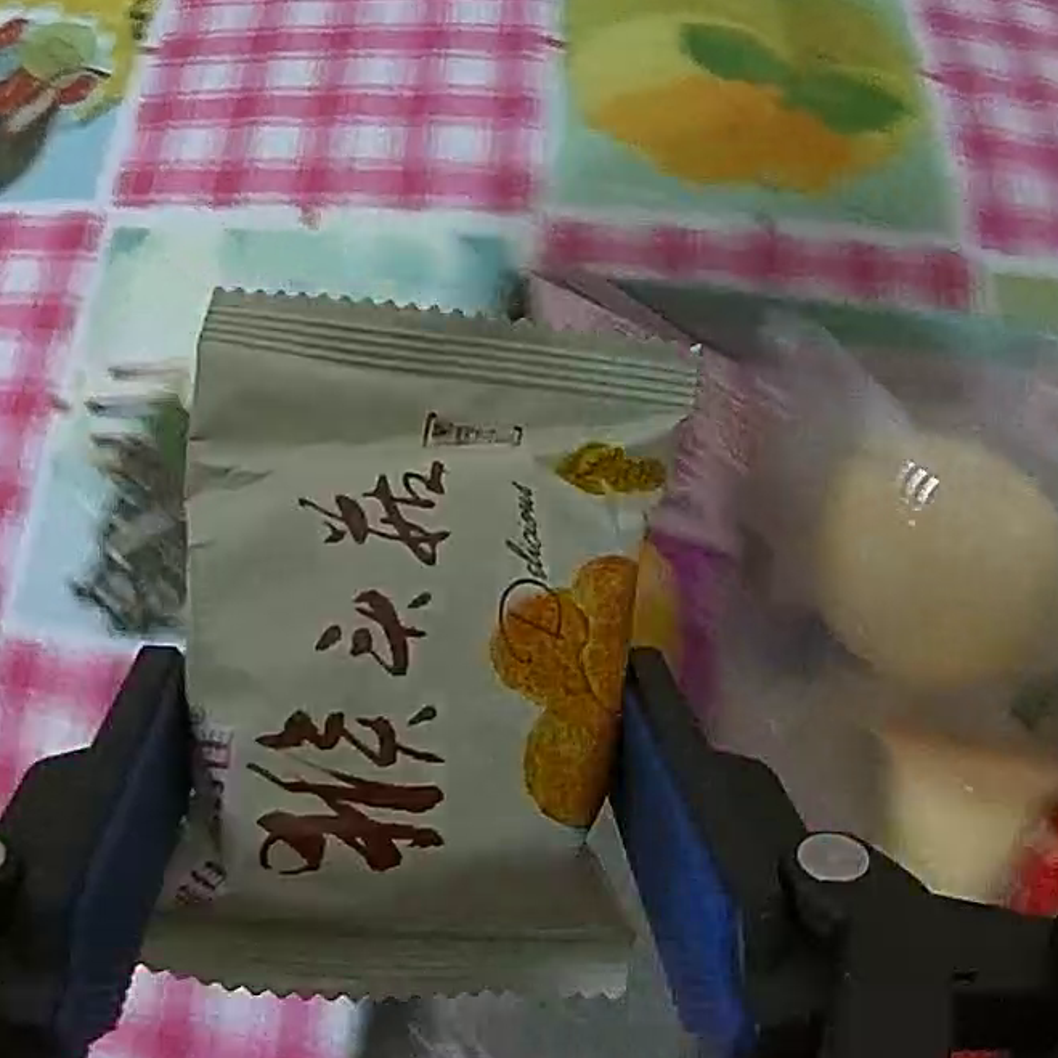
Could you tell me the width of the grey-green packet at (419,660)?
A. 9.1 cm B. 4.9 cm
B. 4.9 cm
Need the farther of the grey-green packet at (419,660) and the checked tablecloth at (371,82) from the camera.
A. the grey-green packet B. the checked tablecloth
B. the checked tablecloth
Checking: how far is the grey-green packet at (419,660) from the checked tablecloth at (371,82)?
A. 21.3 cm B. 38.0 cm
A. 21.3 cm
